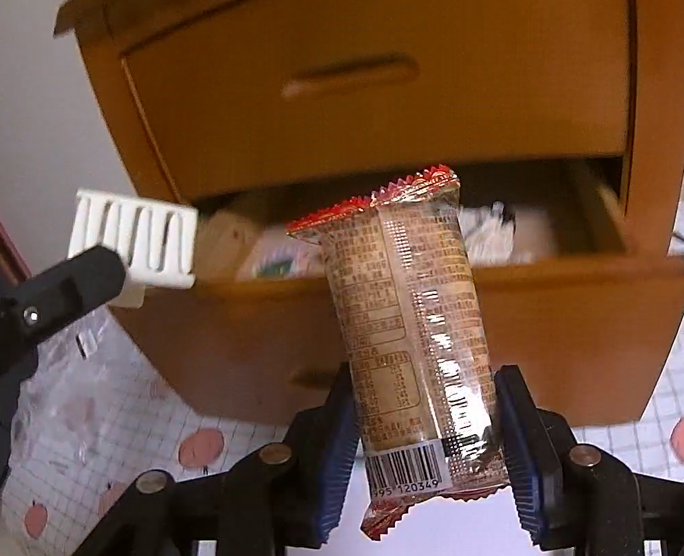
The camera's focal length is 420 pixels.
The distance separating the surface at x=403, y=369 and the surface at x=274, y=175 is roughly 252 mm.
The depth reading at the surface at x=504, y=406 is 97 mm.
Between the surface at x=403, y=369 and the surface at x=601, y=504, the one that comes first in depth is the surface at x=601, y=504.
